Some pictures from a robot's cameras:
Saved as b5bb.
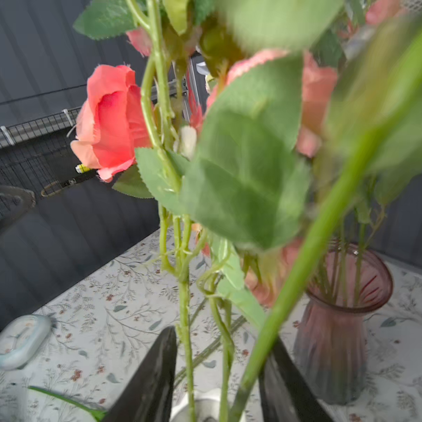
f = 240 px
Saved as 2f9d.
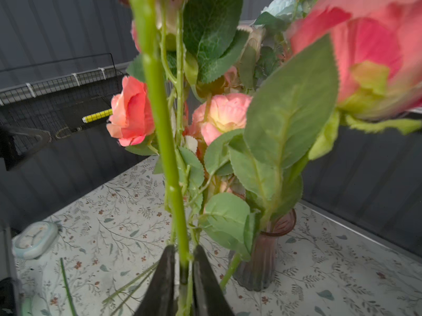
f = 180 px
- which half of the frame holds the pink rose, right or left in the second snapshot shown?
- Left.
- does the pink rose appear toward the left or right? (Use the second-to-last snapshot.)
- Left.
